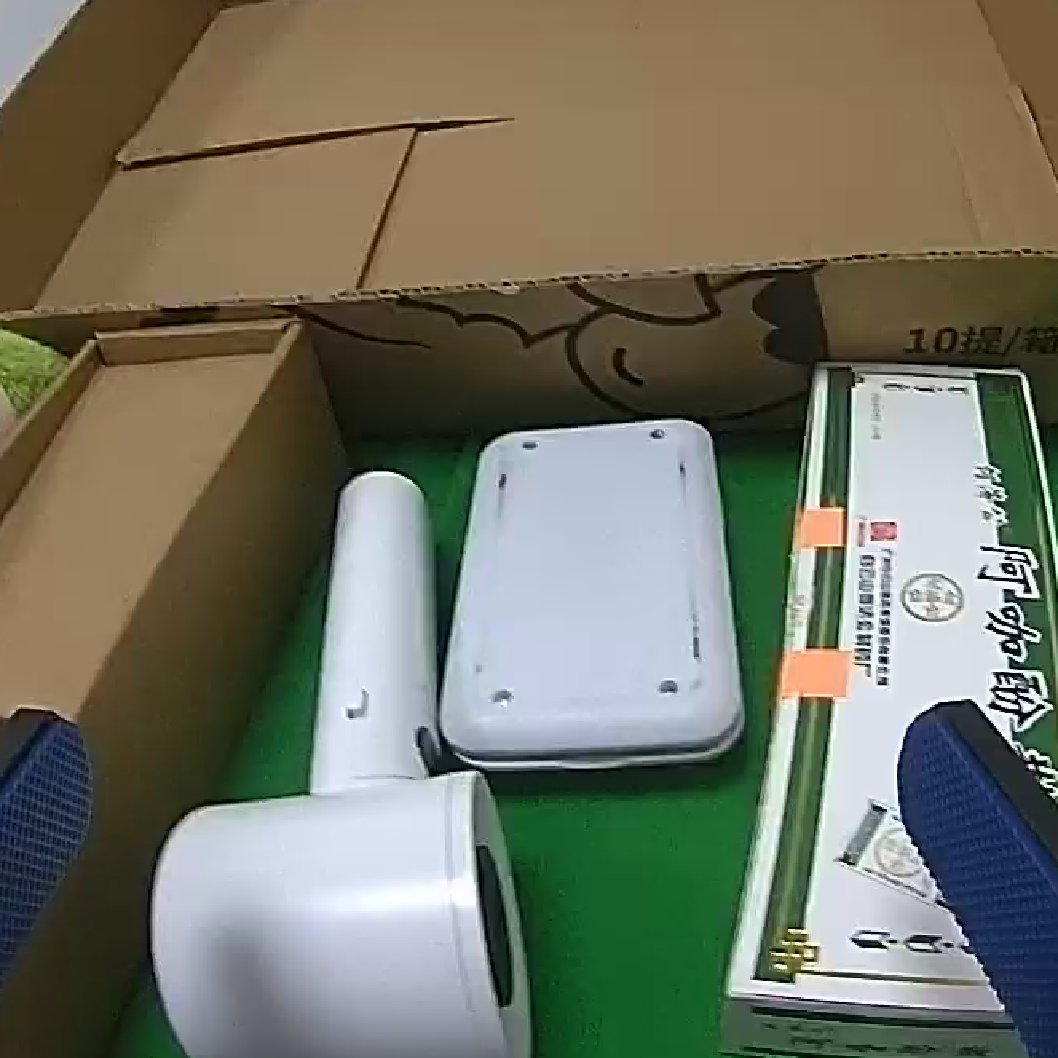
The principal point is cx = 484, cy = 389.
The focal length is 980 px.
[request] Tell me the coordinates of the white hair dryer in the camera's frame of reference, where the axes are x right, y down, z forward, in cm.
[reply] (-2.6, 8.7, 15.0)
